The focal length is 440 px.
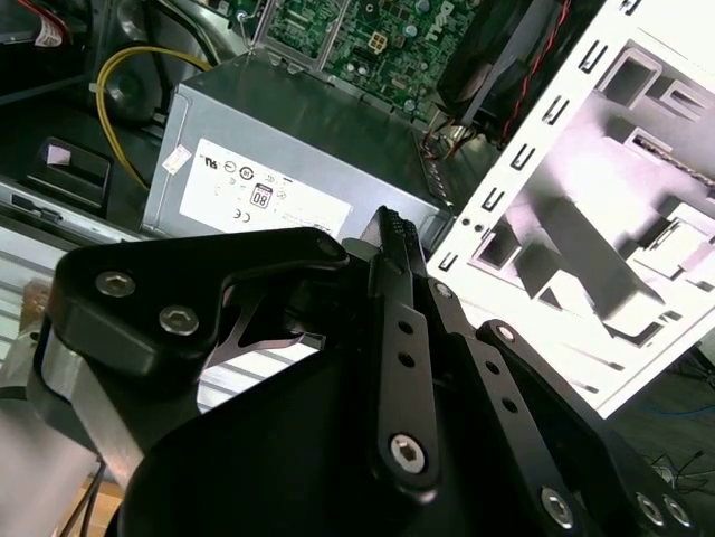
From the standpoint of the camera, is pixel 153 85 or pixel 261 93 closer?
pixel 261 93

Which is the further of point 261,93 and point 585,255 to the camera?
point 585,255

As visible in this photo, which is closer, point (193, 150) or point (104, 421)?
point (104, 421)

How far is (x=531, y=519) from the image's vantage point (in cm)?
6.0

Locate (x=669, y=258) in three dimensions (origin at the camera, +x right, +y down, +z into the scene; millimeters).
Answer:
(277, -6, 386)

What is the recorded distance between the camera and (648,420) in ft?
5.766

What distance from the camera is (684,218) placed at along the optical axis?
1.207ft

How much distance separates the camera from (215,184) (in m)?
0.216

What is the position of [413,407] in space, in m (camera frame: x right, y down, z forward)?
(0.009, 0.023, 0.072)

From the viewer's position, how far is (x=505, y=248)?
0.366 m

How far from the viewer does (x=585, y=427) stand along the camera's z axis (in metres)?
0.091

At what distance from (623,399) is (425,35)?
1.513 feet

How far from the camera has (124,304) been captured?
73mm

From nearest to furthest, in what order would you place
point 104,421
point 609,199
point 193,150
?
1. point 104,421
2. point 193,150
3. point 609,199

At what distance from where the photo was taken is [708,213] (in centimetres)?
37.4

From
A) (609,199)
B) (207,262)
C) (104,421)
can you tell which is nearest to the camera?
(104,421)

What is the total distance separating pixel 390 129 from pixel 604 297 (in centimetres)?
17.7

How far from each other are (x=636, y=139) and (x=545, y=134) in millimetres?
193

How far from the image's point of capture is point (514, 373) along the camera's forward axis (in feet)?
0.353

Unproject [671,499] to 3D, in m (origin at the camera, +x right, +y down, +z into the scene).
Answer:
(0.057, 0.042, 0.079)

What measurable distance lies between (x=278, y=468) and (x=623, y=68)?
1.151 ft

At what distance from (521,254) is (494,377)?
34.2 cm

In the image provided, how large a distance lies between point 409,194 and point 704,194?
30.6cm
